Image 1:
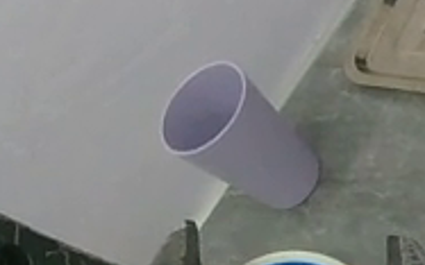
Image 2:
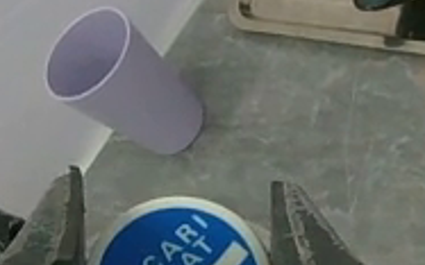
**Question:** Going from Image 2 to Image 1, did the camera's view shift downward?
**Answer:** No

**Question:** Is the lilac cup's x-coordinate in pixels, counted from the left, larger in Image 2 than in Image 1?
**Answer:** No

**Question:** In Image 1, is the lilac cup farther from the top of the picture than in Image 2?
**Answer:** Yes

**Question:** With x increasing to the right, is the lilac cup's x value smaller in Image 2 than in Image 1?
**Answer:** Yes

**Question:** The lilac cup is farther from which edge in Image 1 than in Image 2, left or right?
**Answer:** Left

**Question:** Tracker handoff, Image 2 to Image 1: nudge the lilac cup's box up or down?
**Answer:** Down

